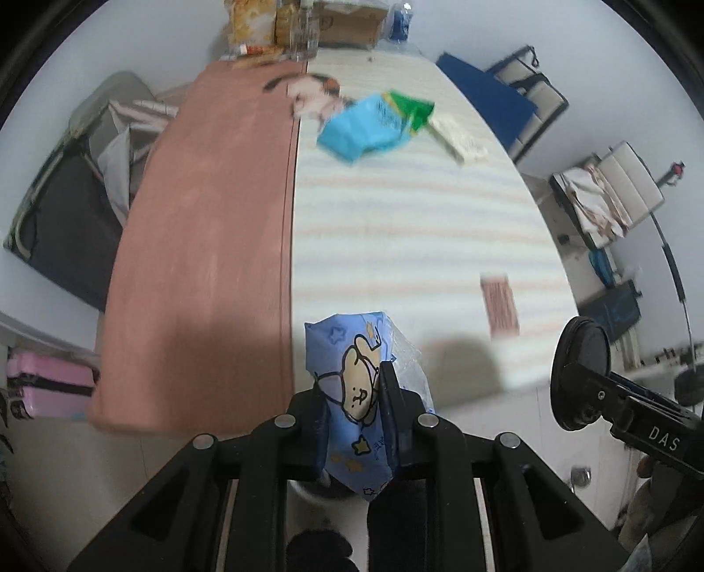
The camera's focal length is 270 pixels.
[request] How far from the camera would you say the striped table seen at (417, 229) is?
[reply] About 38.5 cm
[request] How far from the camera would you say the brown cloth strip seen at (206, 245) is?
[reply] About 33.5 cm
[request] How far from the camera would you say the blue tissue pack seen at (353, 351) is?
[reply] About 10.6 cm
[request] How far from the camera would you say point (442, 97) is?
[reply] About 56.0 cm
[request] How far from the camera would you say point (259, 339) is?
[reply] About 30.6 cm
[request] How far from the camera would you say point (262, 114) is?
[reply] About 44.7 cm
